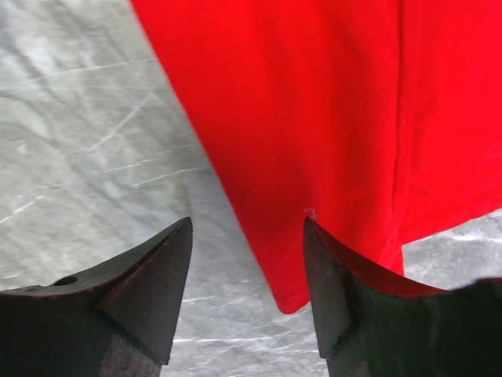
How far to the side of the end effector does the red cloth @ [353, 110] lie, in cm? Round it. Right by 5 cm
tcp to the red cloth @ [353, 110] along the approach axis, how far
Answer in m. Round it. Approx. 0.03 m
